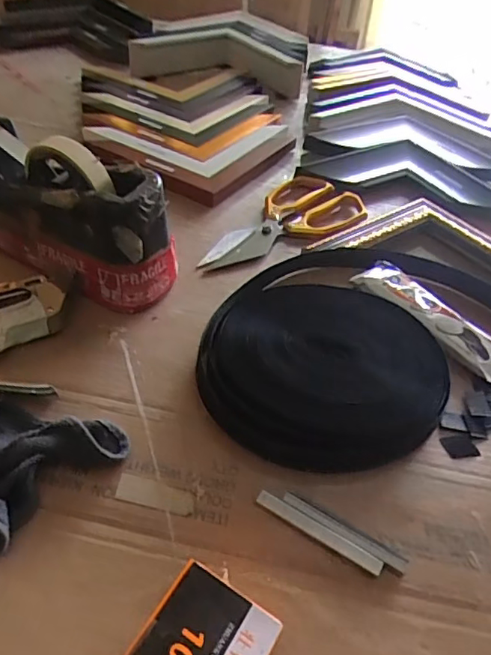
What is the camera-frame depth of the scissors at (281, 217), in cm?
59.3
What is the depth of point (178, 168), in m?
0.69
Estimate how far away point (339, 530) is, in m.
0.34
